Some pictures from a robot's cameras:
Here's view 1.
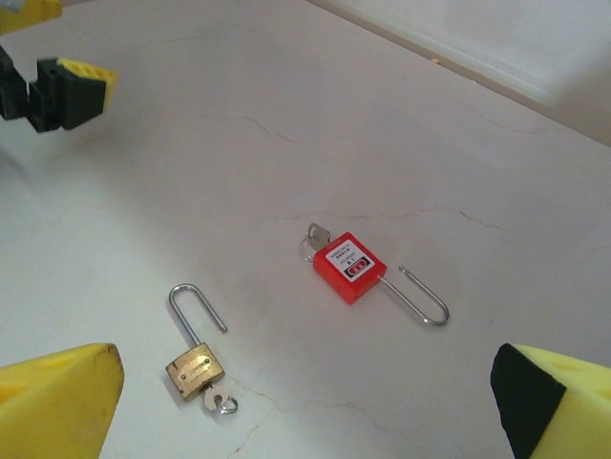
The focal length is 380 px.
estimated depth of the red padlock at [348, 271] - 28.8 centimetres
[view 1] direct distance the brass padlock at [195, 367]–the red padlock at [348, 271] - 12.8 centimetres
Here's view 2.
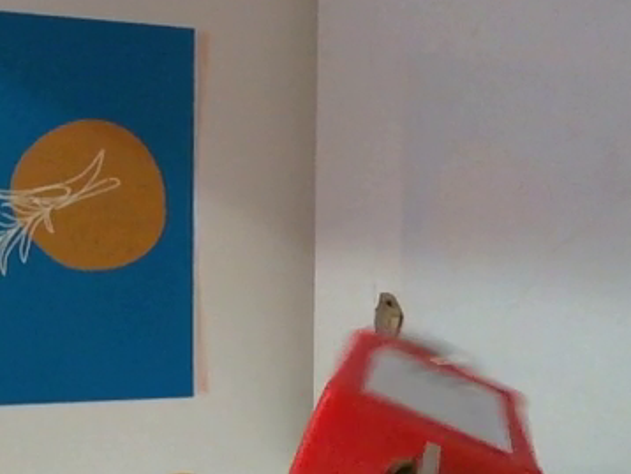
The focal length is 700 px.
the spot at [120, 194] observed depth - 75.8 centimetres
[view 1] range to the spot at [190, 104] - 44.0 centimetres
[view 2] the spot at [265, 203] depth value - 79.4 centimetres
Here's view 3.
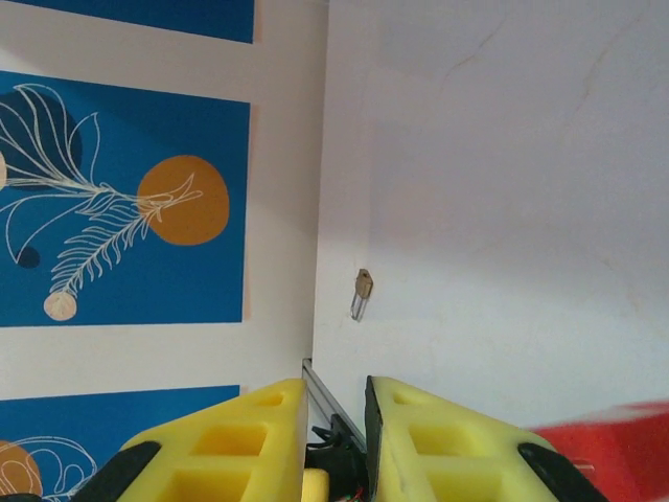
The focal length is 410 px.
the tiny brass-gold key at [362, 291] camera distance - 52.6 centimetres
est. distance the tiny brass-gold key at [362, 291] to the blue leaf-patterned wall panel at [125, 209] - 44.8 centimetres
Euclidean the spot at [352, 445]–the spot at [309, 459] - 6.2 centimetres
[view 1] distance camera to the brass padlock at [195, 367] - 24.5 centimetres
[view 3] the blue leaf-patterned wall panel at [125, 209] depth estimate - 70.2 centimetres
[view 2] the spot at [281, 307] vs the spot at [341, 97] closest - the spot at [341, 97]
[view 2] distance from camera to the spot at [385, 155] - 55.0 centimetres
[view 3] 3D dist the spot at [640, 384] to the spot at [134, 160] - 73.6 centimetres
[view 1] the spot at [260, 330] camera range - 27.5 centimetres
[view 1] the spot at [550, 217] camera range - 36.4 centimetres
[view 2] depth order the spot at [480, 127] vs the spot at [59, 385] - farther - the spot at [59, 385]
